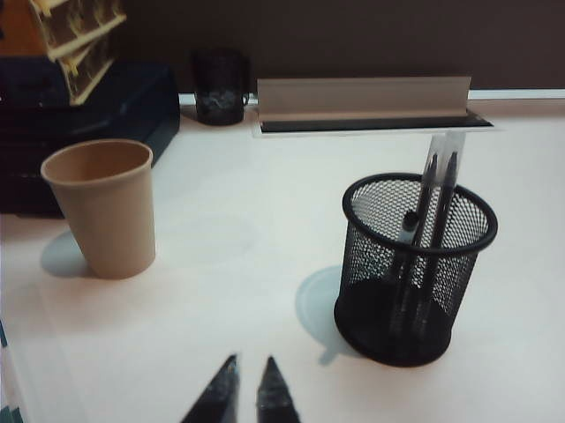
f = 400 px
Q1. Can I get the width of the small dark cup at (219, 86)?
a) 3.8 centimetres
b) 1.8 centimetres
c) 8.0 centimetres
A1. c) 8.0 centimetres

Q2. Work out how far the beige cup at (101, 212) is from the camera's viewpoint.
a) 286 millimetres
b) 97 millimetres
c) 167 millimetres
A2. a) 286 millimetres

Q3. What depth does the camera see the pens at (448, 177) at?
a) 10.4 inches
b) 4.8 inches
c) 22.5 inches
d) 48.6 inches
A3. a) 10.4 inches

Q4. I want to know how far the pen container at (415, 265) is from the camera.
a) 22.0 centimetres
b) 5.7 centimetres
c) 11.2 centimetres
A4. a) 22.0 centimetres

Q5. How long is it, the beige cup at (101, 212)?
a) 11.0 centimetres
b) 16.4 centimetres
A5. a) 11.0 centimetres

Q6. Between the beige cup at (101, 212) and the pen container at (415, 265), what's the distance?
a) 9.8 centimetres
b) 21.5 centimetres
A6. b) 21.5 centimetres

